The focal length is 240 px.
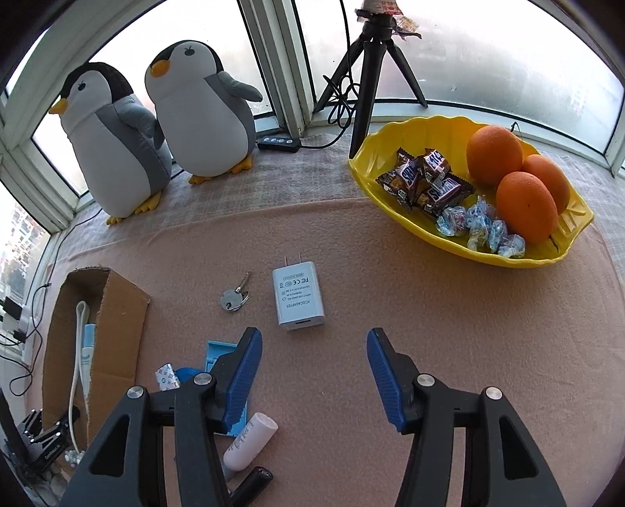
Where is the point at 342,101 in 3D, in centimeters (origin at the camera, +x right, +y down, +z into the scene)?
(3.6, -21.5, 24.9)

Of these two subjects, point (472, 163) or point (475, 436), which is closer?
point (475, 436)

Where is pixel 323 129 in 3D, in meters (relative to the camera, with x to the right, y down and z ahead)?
(0.015, -0.219, 0.326)

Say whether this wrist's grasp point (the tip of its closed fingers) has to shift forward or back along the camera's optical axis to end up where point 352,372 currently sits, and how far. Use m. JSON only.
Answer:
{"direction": "forward", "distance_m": 0.039}

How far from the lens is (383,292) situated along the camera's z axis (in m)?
0.193

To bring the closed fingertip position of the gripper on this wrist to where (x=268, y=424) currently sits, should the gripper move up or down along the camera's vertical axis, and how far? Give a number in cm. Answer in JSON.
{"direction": "down", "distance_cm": 7.2}

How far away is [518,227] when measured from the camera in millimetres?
159

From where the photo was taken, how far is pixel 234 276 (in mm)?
225

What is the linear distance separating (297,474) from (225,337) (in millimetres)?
132

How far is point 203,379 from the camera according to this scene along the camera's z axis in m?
0.073

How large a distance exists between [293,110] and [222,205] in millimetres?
170

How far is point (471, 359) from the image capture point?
0.152 meters

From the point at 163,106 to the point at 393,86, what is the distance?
0.337 metres

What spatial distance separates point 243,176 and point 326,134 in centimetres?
13.4

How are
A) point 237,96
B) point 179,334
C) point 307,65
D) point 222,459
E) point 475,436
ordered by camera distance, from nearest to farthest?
point 475,436
point 222,459
point 179,334
point 237,96
point 307,65

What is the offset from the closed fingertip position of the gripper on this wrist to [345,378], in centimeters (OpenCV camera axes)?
(2.2, 4.4, 3.7)

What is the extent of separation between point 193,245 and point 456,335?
28.1 centimetres

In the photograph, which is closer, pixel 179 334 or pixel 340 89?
pixel 179 334

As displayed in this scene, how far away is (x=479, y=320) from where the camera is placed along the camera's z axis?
0.164m

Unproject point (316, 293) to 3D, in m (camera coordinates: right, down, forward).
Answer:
(0.002, 0.016, 0.180)

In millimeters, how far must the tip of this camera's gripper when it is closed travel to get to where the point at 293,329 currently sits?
65

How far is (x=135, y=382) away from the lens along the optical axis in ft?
0.608

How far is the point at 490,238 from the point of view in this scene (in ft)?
0.544

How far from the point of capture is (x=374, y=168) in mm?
217

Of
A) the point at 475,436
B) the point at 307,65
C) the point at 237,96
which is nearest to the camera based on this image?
the point at 475,436

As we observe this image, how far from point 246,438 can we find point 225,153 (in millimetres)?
317
